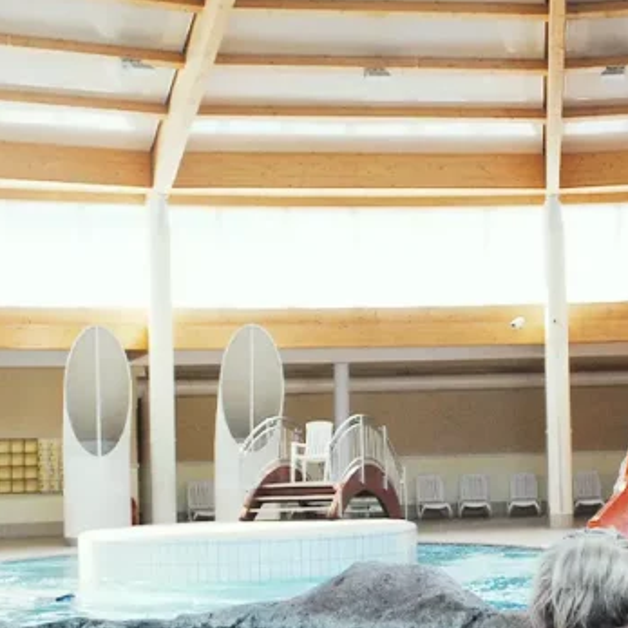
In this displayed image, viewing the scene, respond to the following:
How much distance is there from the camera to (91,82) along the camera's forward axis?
1520 cm

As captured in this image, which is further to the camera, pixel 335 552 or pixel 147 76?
pixel 147 76

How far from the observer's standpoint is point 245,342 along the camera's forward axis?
16.2 metres

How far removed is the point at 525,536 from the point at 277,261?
512 centimetres

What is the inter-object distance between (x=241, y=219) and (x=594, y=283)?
194 inches

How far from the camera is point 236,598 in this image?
9551 millimetres

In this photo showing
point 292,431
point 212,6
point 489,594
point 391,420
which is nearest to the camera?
point 489,594

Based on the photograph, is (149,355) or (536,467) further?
(536,467)

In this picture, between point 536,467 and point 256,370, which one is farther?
point 536,467

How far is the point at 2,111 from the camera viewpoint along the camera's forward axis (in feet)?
50.8

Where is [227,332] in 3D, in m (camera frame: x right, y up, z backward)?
(-1.13, -0.24, -17.25)

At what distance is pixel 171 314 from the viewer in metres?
16.7

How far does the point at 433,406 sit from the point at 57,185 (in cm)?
800

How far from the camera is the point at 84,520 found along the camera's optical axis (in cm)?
1554

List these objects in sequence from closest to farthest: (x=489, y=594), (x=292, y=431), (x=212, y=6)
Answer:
1. (x=489, y=594)
2. (x=212, y=6)
3. (x=292, y=431)

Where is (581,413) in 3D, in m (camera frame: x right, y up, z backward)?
(4.37, -1.63, -21.59)

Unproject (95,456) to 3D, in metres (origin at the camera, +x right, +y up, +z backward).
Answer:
(-2.59, -1.69, -15.59)

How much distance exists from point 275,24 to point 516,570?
6661 millimetres

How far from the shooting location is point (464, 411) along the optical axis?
21.7 metres

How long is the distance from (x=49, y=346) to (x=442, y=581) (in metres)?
11.3

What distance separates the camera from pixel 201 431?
832 inches

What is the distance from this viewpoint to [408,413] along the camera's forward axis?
2155 centimetres

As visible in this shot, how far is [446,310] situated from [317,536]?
24.3 feet
